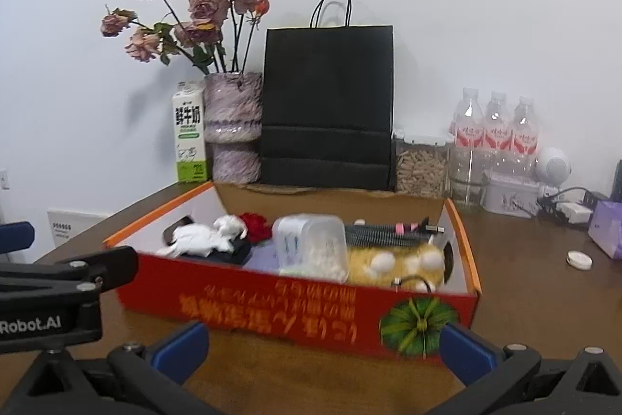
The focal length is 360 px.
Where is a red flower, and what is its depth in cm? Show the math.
Location: (259, 232)
Edge pixels: (251, 212), (262, 241)
Size in the image = √((262 - 251)² + (241 - 212)²) = 31 px
True size ≈ 4.2 cm
Distance from the camera = focal length · true size / size in the image = 360 · 4.2 / 31 = 48.8 cm
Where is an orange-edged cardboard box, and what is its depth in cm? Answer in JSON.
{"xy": [323, 314], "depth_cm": 26.5}
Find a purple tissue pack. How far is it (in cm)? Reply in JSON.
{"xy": [621, 227], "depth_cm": 42.4}
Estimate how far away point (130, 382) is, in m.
0.067
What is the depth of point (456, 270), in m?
0.305
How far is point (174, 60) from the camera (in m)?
0.779
